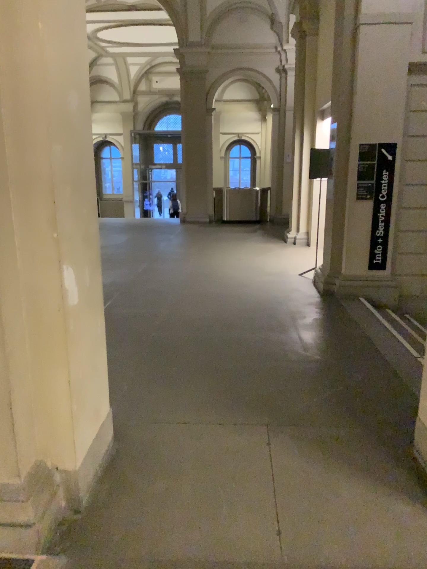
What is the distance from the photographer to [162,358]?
4.00m

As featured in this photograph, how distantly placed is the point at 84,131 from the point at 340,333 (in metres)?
3.17

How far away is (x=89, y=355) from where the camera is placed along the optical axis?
7.58 feet

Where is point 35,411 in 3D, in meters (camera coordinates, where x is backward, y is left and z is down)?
(-2.07, 0.77, 0.58)

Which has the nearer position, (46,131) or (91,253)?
(46,131)

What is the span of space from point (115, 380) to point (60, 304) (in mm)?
1698

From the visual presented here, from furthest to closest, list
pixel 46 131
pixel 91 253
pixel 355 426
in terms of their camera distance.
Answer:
pixel 355 426 → pixel 91 253 → pixel 46 131

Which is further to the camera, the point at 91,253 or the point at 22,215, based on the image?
the point at 91,253

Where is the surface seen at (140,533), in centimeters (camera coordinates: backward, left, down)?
(-207, 32, 112)

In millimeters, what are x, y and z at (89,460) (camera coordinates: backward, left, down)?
(-2250, 586, 862)

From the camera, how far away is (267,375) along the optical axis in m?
3.65

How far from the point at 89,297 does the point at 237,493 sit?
1209mm

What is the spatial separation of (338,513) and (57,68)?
7.55 feet

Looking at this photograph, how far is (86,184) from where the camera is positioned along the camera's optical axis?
2309 mm

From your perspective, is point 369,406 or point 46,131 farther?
point 369,406

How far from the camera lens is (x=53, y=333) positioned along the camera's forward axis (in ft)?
6.63

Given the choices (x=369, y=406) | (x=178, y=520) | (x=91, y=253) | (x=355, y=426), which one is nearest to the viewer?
(x=178, y=520)

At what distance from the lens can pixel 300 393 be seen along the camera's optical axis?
3352 mm

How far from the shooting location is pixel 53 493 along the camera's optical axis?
2068 mm

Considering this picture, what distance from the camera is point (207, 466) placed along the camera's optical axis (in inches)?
100

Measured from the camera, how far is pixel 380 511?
86.8 inches

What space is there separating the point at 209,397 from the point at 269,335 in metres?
1.35

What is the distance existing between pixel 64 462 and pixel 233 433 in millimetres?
1067
